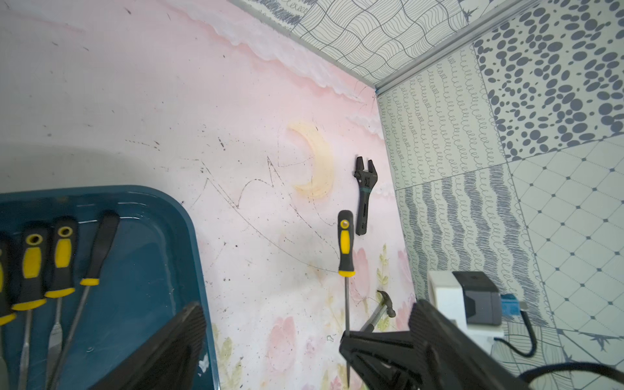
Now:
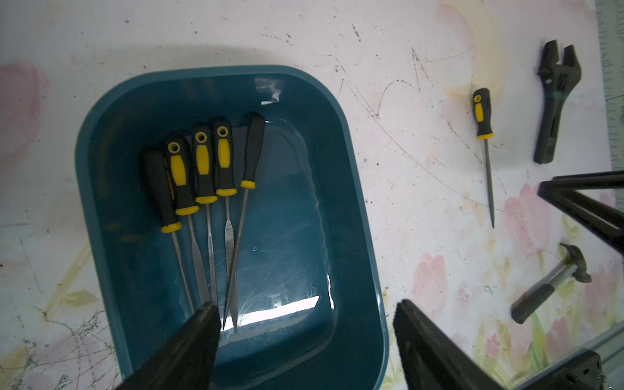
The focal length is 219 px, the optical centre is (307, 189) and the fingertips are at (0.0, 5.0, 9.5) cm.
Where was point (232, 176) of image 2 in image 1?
[71, 274]
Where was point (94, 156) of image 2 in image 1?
out of view
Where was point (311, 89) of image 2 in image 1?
[161, 201]
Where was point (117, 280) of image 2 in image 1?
out of view
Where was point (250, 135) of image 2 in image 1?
[99, 233]
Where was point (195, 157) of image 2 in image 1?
[22, 260]
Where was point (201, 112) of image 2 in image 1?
[39, 215]
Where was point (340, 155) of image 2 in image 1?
[187, 251]
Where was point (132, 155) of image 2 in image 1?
out of view
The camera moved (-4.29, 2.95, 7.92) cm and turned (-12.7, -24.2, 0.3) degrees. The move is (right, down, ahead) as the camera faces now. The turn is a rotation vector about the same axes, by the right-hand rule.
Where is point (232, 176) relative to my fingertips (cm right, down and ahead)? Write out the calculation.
In image 1: (71, 274)
Lens distortion: small, but non-square pixels can throw off triangulation
Estimated depth ≈ 18.9 cm
Right of the camera = (x - centre x) × depth / focal length = (232 - 307) × 18.9 / 219 = -6.5 cm
Down from the camera = (y - centre y) × depth / focal length = (176 - 189) × 18.9 / 219 = -1.1 cm
From the fingertips = (right, down, depth) - fingertips = (-6.5, -1.1, 18.9) - (0.0, 5.0, 9.5) = (-6.5, -6.1, 9.4) cm
Between the fingers? no
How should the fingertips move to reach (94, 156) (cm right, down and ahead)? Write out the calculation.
In image 1: out of view, so can't triangulate
Estimated depth ≈ 12.3 cm
Right of the camera = (x - centre x) × depth / focal length = (94 - 307) × 12.3 / 219 = -12.0 cm
Down from the camera = (y - centre y) × depth / focal length = (156 - 189) × 12.3 / 219 = -1.9 cm
From the fingertips = (right, down, depth) - fingertips = (-12.0, -1.9, 12.3) - (0.0, 5.0, 9.5) = (-12.0, -6.9, 2.8) cm
Between the fingers? no
